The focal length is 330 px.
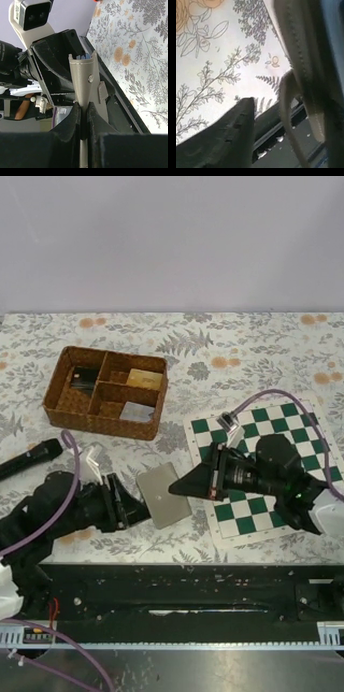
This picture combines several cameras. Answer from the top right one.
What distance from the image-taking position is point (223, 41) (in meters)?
0.26

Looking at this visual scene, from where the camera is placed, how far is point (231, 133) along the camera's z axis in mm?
101

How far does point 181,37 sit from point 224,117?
0.13 m

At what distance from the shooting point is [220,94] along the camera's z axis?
0.27 metres

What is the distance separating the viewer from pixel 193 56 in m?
0.24

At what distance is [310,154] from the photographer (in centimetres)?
35.2

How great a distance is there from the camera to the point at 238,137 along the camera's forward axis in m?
0.10

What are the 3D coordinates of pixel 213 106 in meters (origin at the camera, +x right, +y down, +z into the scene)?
(-0.035, 0.017, 0.262)

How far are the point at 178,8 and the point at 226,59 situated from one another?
2.18 inches

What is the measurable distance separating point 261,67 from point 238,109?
0.17 m

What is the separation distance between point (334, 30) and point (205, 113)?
7.15 inches

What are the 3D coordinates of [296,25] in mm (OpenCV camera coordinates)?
(11, -17, 94)

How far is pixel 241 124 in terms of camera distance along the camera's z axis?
0.364 feet

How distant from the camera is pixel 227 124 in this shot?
111 millimetres

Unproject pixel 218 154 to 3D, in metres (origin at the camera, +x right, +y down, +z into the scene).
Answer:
(-0.010, 0.018, 0.085)

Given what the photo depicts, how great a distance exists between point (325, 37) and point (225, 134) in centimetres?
4.1

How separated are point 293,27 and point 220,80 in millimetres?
176

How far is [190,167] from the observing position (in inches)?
2.93
